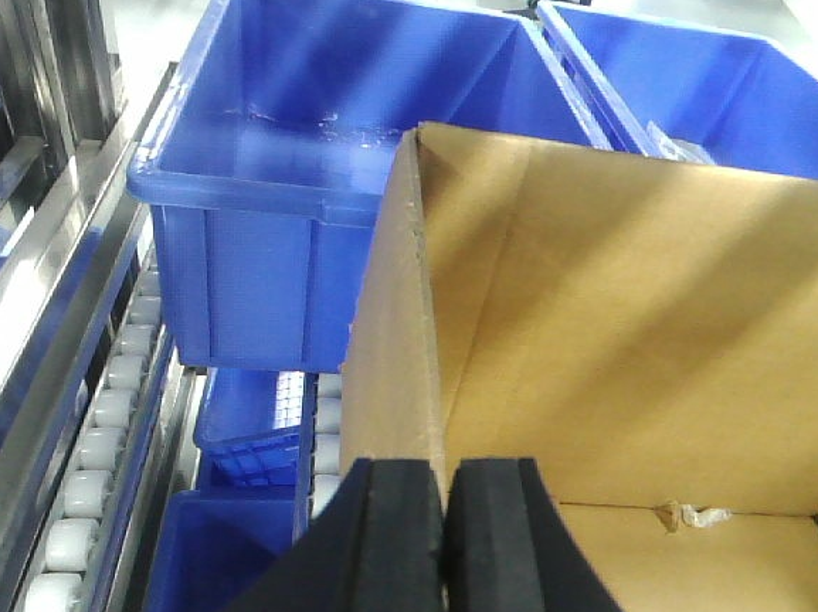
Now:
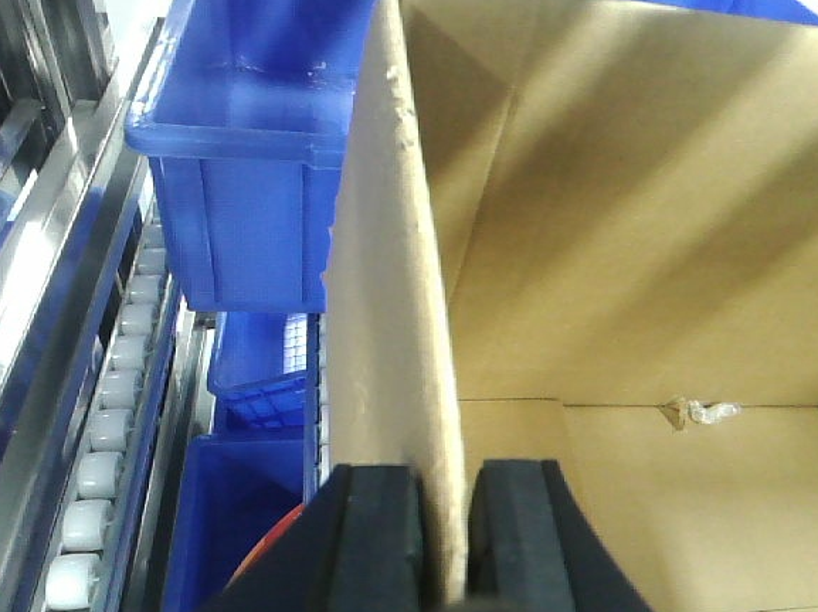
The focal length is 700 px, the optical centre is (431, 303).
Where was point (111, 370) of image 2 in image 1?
[92, 425]
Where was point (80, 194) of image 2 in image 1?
[76, 236]
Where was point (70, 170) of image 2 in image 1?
[68, 210]
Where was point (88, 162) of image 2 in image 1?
[88, 203]
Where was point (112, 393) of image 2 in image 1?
[92, 451]
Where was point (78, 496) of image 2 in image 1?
[45, 566]
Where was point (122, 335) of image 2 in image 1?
[108, 388]
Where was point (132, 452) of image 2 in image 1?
[108, 518]
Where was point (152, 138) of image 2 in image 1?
[155, 185]
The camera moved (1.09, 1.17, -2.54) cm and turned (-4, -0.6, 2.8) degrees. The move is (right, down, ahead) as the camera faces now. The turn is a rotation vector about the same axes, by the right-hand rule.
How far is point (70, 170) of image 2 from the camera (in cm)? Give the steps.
Same point in image 1: (68, 210)
Lens distortion: small
Corrected for the turn = (68, 210) rotated by (4, 0.6, -2.8) degrees = (68, 178)
Shift in y = 178 - 170 = 8 px, too small to triangulate
Estimated depth ≈ 70.9 cm
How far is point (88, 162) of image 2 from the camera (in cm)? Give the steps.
Same point in image 1: (88, 203)
Lens distortion: small
Corrected for the turn = (88, 203) rotated by (4, 0.6, -2.8) degrees = (87, 170)
Shift in y = 170 - 162 = 8 px, too small to triangulate
Estimated depth ≈ 73.1 cm
